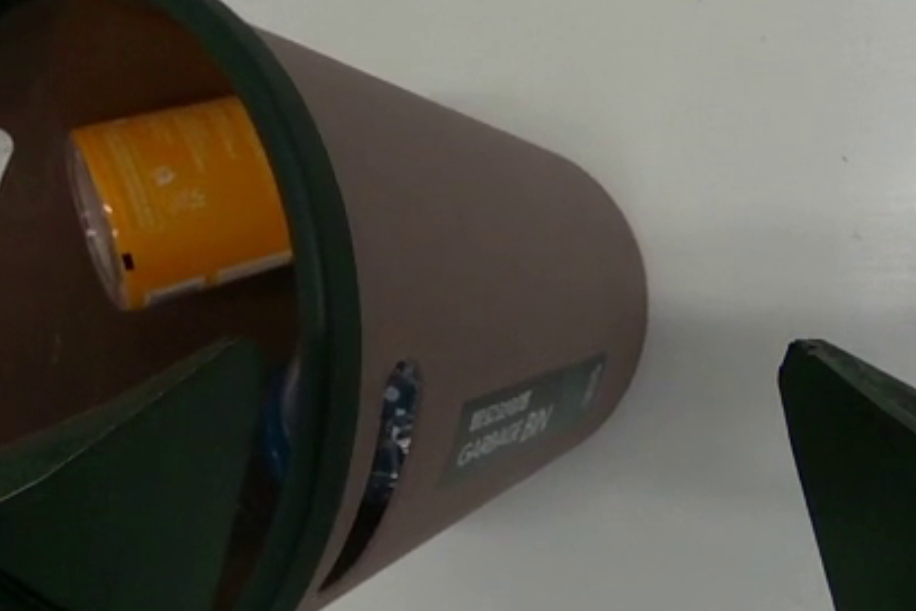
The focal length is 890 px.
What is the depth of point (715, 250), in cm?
38.8
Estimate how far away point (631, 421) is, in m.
0.40
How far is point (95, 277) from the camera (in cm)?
31.8
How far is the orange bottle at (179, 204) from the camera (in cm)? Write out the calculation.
Actual size ≈ 6.0 cm
Opposite edges: (152, 112), (205, 289)
Apparent size = √((205 - 152)² + (289 - 112)²) = 185 px
Depth = focal length · actual size / apparent size = 890 · 6.0 / 185 = 28.9 cm
